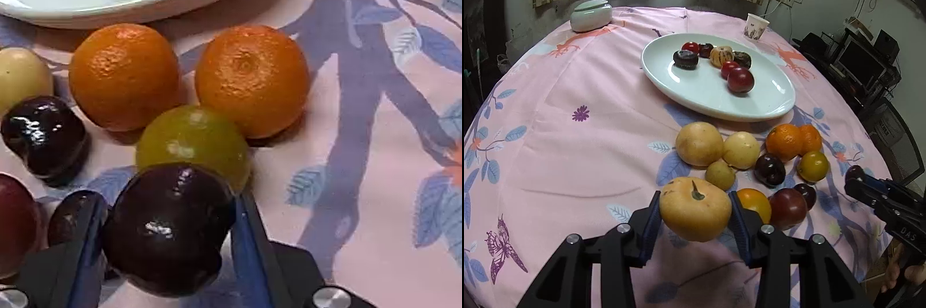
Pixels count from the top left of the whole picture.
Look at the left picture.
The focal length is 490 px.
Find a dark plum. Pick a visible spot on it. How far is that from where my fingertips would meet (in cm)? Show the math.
Where the fingertips would meet: at (176, 221), depth ~ 12.9 cm
Dark plum: at (168, 228), depth ~ 10.8 cm
Ahead = object depth - fingertip depth = 10.8 - 12.9 = -2.1 cm
Right of the fingertips ~ -0.2 cm
Down from the fingertips ~ -0.4 cm
Total distance = sqrt(ahead**2 + right**2 + down**2) = sqrt((-2.1)**2 + (-0.2)**2 + (-0.4)**2) = 2.1 cm
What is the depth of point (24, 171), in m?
0.210
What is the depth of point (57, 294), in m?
0.080
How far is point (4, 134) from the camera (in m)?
0.199
